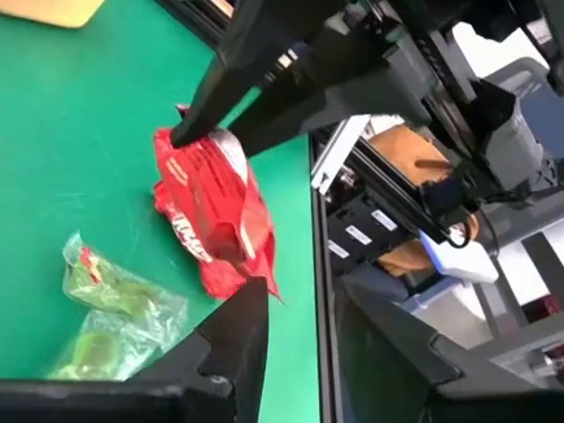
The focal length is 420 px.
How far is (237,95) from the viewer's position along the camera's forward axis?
0.14m

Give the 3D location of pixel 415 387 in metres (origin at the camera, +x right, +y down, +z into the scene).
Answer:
(0.019, 0.025, 0.061)

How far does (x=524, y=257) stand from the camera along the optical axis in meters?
2.73

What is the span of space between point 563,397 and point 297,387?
24.6cm

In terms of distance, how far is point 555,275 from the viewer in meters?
2.47

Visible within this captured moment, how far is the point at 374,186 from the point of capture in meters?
0.58

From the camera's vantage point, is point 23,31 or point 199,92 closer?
point 199,92

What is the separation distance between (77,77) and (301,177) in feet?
0.77

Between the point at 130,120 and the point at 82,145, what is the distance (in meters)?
0.06

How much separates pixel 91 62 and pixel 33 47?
4.2 cm

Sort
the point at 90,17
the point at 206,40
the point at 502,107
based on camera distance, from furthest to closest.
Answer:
the point at 206,40
the point at 90,17
the point at 502,107

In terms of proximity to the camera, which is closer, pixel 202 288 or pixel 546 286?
pixel 202 288

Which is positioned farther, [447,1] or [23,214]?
[23,214]

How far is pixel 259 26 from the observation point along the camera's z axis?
12.6 centimetres

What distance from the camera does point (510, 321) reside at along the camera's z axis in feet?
7.90

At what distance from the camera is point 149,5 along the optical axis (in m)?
0.41

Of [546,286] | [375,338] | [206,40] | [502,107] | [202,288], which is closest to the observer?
[375,338]

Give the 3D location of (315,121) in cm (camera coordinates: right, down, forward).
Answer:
(1.1, -3.1, 14.8)

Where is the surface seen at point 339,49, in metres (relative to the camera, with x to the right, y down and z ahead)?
(0.020, -0.057, 0.151)

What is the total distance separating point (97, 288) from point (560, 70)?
0.604ft

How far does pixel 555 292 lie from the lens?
242.4 centimetres

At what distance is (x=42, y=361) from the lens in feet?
0.54

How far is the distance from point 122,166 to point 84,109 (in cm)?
4.6
